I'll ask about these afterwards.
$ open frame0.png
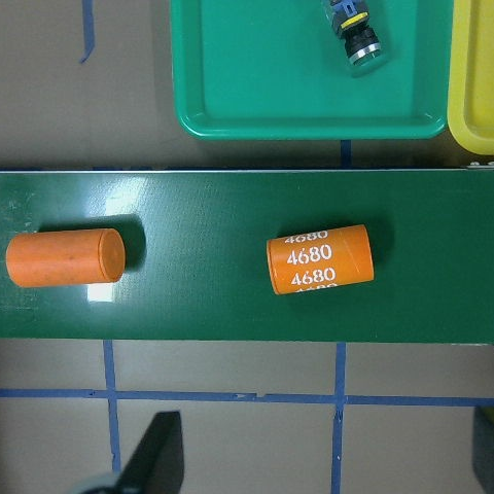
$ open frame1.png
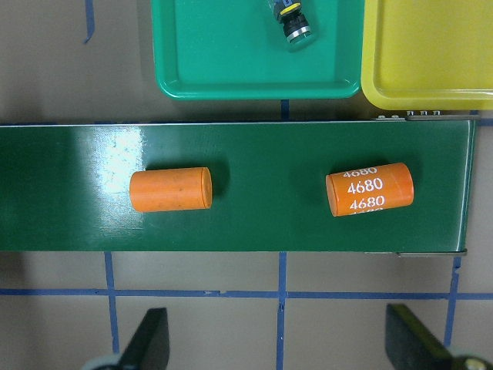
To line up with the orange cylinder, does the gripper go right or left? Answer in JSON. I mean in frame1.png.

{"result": "right"}

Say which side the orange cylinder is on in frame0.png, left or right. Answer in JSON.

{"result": "right"}

